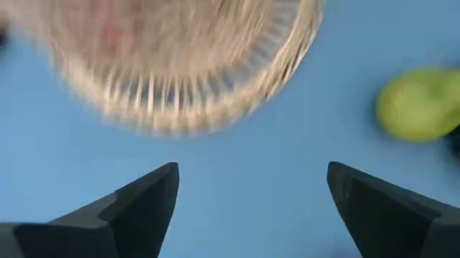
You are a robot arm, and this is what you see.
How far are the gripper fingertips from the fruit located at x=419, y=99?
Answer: Measured from the fingertips, the fruit located at x=419, y=99 is 20.4 cm away.
